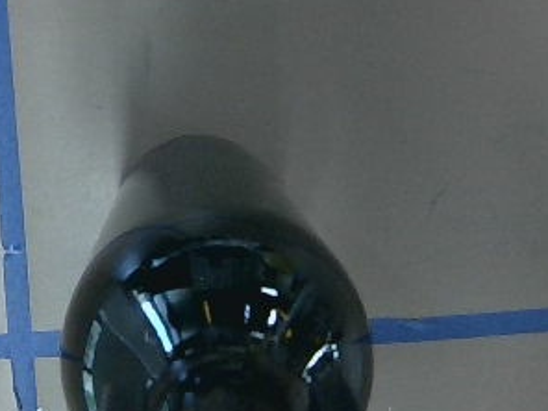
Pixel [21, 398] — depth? It's roughly 354 mm from the lens.
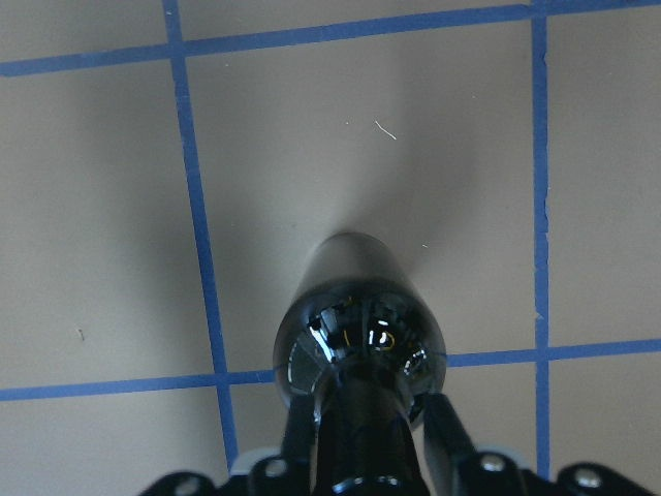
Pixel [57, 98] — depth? It's roughly 330 mm from the lens.
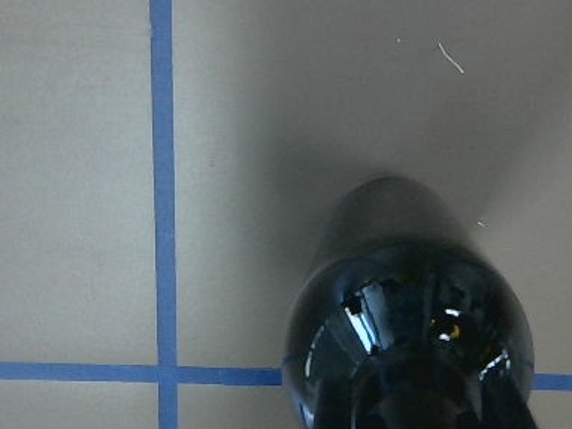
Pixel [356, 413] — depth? It's roughly 151 mm from the lens.
